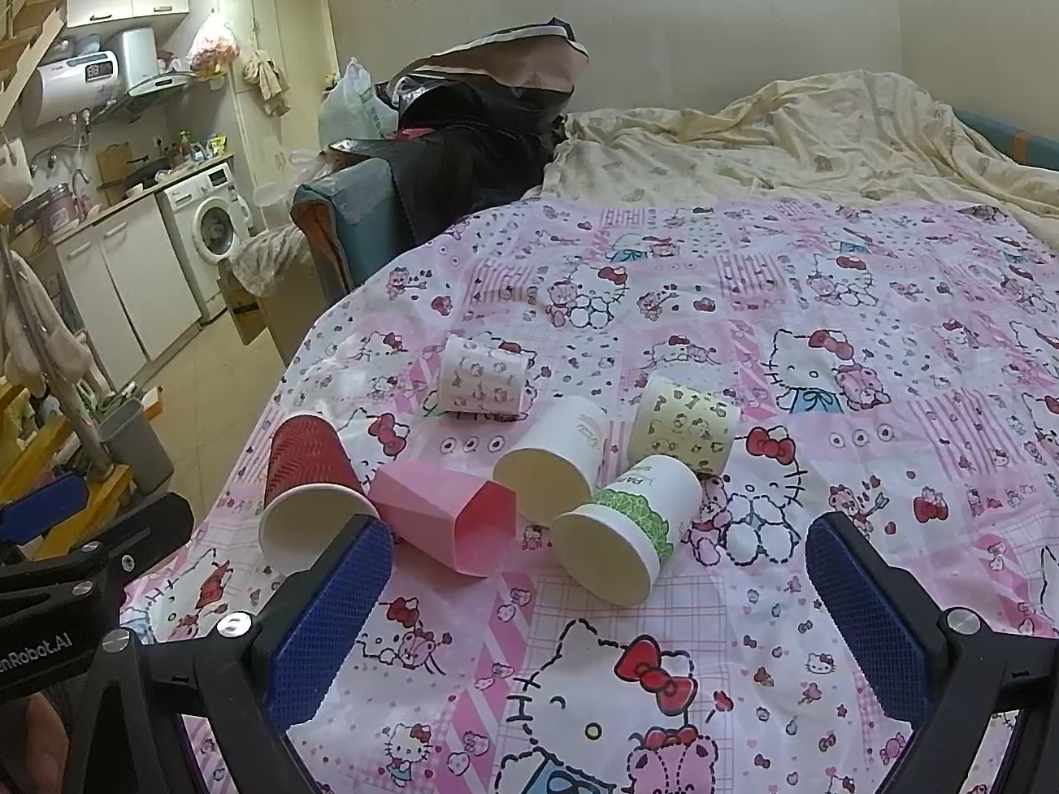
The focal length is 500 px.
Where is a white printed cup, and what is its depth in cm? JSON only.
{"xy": [613, 544], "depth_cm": 25.7}
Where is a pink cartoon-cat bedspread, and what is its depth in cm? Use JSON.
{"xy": [925, 375], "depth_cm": 40.8}
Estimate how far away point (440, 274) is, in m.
0.63
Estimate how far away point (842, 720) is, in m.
0.19
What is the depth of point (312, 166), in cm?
87.3
